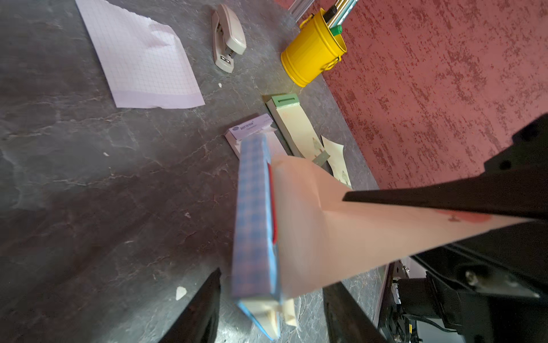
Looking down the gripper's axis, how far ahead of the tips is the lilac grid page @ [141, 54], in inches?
6.7
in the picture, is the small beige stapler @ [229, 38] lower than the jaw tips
no
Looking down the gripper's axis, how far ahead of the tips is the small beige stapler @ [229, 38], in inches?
9.8
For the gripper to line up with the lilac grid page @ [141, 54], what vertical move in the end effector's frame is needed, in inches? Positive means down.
-3.9
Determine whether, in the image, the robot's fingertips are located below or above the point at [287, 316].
above
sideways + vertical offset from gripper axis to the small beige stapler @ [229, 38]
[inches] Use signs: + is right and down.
(-2.3, -4.7)
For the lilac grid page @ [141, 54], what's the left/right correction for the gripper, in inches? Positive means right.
-5.4
